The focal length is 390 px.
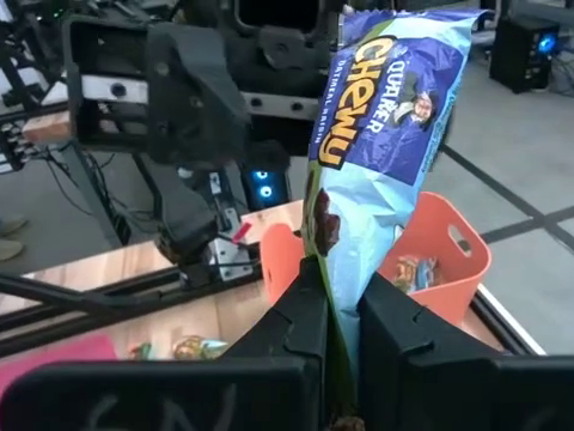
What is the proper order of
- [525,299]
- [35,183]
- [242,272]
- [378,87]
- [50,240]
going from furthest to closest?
[35,183], [50,240], [525,299], [242,272], [378,87]

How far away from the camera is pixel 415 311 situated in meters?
0.07

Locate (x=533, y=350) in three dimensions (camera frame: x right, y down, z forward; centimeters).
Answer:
(30.2, 16.5, 45.9)

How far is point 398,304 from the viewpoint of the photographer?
0.08 metres

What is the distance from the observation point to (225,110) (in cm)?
13.4

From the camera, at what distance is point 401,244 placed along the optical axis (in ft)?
2.01

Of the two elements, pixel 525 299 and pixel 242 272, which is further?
pixel 525 299

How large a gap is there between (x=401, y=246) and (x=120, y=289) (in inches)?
18.21

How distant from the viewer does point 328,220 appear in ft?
0.28

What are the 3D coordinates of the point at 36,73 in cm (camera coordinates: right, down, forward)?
(-103.5, -58.7, 164.5)

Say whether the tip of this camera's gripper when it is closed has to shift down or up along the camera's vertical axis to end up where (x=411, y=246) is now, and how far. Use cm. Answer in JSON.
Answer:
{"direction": "down", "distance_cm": 3.0}

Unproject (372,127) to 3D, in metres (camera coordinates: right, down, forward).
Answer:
(0.019, -0.020, 0.087)

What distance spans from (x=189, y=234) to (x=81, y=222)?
6.910 feet

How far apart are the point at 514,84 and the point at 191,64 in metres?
3.54

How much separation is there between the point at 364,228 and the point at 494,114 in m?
3.17

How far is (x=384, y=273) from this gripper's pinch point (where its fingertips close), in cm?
52.3

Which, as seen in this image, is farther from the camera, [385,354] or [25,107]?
[25,107]

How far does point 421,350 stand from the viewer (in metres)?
0.06

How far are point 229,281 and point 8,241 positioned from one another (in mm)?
2159

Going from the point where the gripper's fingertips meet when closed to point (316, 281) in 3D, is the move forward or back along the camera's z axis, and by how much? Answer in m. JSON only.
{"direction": "back", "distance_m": 0.020}

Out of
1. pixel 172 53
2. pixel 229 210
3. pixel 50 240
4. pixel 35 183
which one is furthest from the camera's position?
pixel 35 183

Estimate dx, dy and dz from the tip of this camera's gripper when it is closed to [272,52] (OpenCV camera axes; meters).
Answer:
(-0.023, -0.097, 0.081)

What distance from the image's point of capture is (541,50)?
2810mm

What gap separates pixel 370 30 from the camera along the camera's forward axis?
0.320ft

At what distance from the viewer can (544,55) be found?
283.9 centimetres

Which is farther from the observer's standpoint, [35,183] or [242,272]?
[35,183]

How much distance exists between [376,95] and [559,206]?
224.3cm
